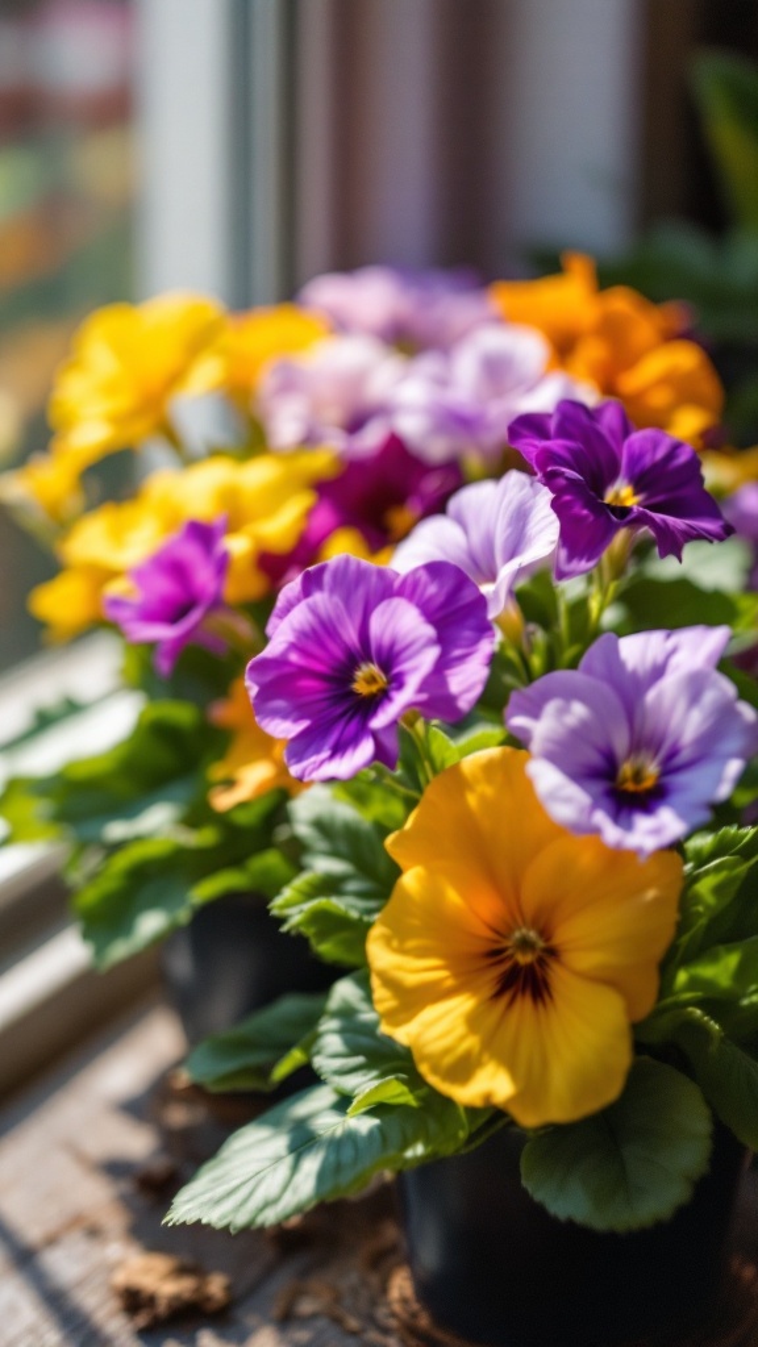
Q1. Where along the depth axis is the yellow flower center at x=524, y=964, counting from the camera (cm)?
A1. approximately 41.2 centimetres

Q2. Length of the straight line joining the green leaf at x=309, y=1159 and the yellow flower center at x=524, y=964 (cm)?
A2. approximately 5.4 centimetres

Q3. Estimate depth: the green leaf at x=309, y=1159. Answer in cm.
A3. approximately 41.5 centimetres

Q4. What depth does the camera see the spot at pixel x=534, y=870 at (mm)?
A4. approximately 405 millimetres

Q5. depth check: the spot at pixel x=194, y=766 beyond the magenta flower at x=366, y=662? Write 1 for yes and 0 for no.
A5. 1

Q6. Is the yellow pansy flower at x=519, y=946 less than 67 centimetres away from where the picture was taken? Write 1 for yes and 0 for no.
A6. 1

